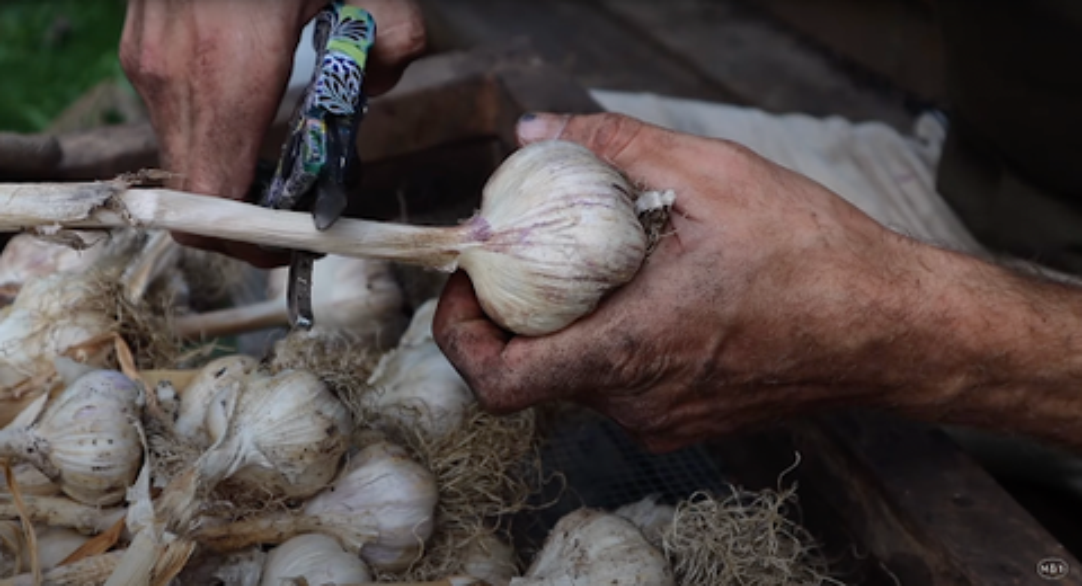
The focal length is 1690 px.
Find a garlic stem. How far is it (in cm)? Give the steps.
Pixel: (233, 321)
Endpoints: (174, 330), (287, 312)
Size in pixels = √((287 − 174)² + (330 − 312)²) = 114 px
True size ≈ 4.8 cm
Depth = focal length × true size / size in pixels = 1690 × 4.8 / 114 = 71.2 cm
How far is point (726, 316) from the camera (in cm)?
54.4
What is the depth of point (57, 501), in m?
0.553
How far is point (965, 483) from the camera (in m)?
0.581
